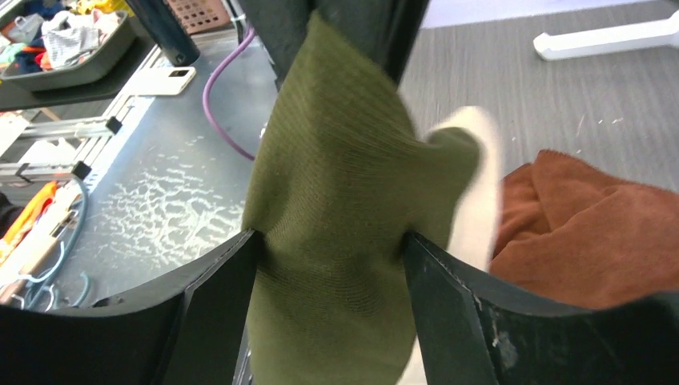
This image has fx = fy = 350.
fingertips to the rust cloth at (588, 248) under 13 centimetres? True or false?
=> false
